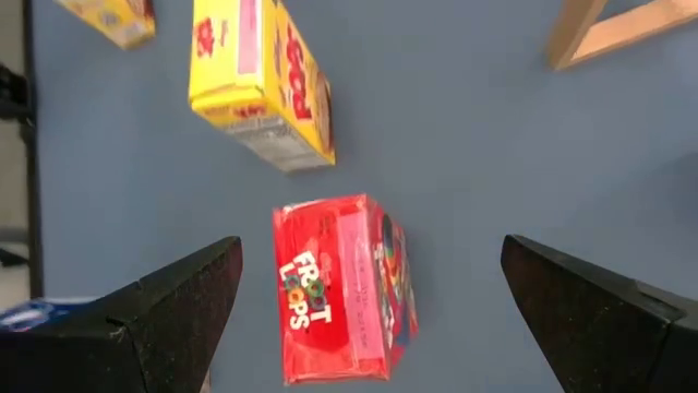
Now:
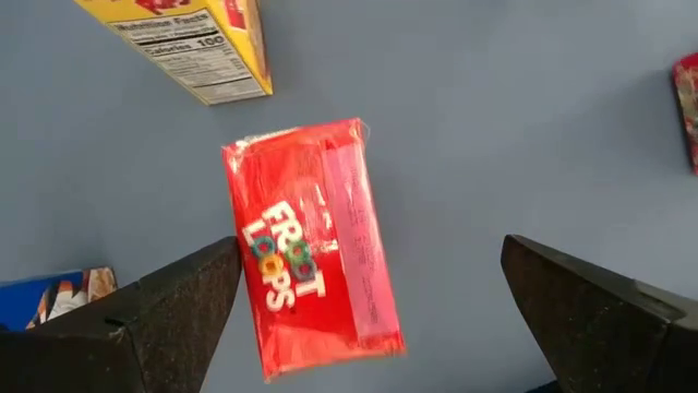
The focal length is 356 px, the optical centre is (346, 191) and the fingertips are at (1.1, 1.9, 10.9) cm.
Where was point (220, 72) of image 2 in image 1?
[292, 151]
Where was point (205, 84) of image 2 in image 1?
[282, 158]
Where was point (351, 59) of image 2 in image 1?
[405, 134]
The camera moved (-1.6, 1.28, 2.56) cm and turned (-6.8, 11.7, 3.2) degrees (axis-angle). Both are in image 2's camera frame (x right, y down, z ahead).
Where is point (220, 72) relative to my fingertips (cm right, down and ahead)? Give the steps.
In image 1: (292, 151)
Lens distortion: small
With the camera's turn undone = (292, 151) rotated by (6.8, -11.7, -3.2) degrees = (208, 109)
Shift in y = 109 − 72 = 37 px
Pixels from centre = 109 − 191 = -82 px
Depth = (focal length × move down − pixels from centre × move ahead) ÷ shift = (356 × 1.28 − (-82) × 2.56) ÷ 37 = (455.68 − (-209.92)) ÷ 37 = 665.6 ÷ 37 = 18.0 cm
Right of the camera = (x − centre x) × depth ÷ focal length = (220 − 346) × 18.0 ÷ 356 = -6.4 cm
Down from the camera = (y − centre y) × depth ÷ focal length = (72 − 191) × 18.0 ÷ 356 = -6.0 cm
Offset = (right, down, depth) − fingertips = (-6.4, -6.0, 18.0) − (1.1, 1.9, 10.9) = (-7.5, -7.9, 7.1) cm
Between the fingers? no
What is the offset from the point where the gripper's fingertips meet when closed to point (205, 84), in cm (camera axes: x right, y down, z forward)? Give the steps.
In image 1: (282, 158)
Lens distortion: small
With the camera's turn undone = (282, 158) rotated by (6.8, -11.7, -3.2) degrees = (198, 117)
Shift in y = 117 − 84 = 33 px
Pixels from centre = 117 − 191 = -74 px
Depth = (focal length × move down − pixels from centre × move ahead) ÷ shift = (356 × 1.28 − (-74) × 2.56) ÷ 33 = (455.68 − (-189.44)) ÷ 33 = 645.12 ÷ 33 = 19.5 cm
Right of the camera = (x − centre x) × depth ÷ focal length = (205 − 346) × 19.5 ÷ 356 = -7.7 cm
Down from the camera = (y − centre y) × depth ÷ focal length = (84 − 191) × 19.5 ÷ 356 = -5.9 cm
Offset = (right, down, depth) − fingertips = (-7.7, -5.9, 19.5) − (1.1, 1.9, 10.9) = (-8.8, -7.8, 8.6) cm
Between the fingers? no
